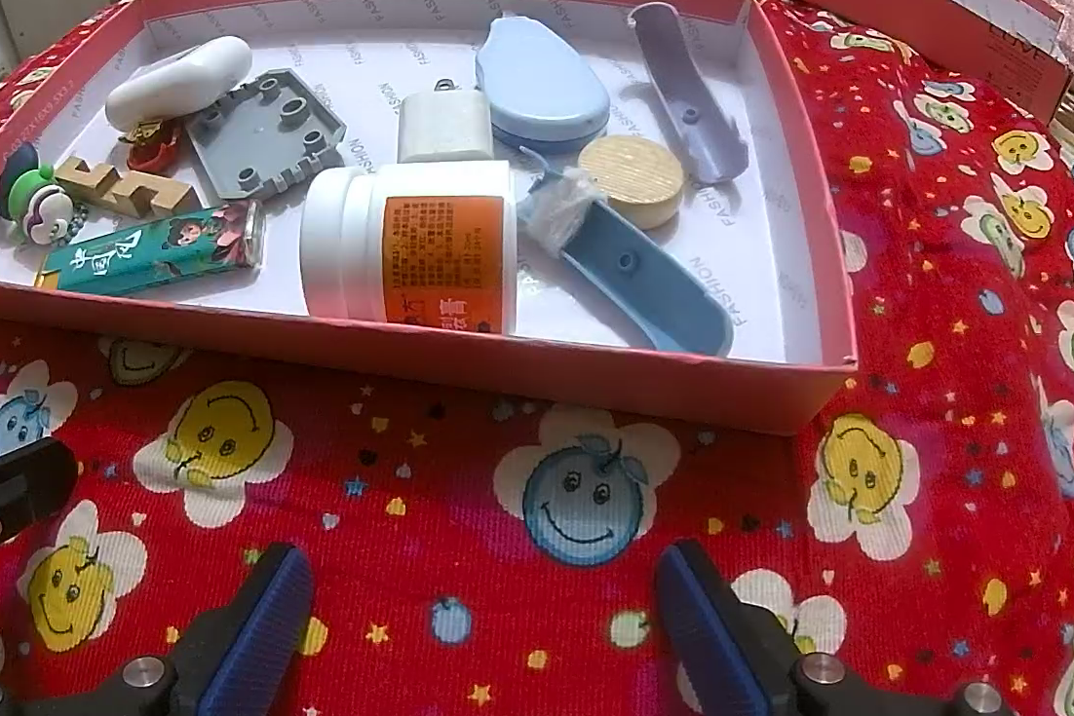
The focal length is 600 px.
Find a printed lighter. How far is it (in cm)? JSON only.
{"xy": [207, 242], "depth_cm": 15.0}
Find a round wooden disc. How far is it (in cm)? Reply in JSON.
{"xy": [634, 171], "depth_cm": 15.4}
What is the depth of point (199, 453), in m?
0.132
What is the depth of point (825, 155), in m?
0.176
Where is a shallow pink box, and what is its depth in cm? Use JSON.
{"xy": [369, 35], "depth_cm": 22.0}
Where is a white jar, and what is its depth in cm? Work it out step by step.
Pixel: (418, 242)
Endpoints: (300, 245), (516, 245)
Size in pixels = 516 − 300 = 216 px
Physical size ≈ 4.3 cm
Distance = focal length × physical size ÷ size in pixels = 600 × 4.3 ÷ 216 = 11.9 cm
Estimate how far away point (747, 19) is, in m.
0.186
